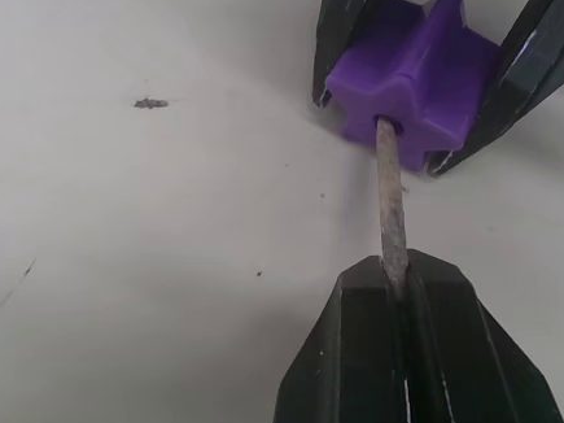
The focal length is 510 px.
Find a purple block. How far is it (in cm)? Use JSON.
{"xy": [418, 69], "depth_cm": 11.0}
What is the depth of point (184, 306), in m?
0.113
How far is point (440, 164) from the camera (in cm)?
13.1
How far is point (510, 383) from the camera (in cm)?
6.2
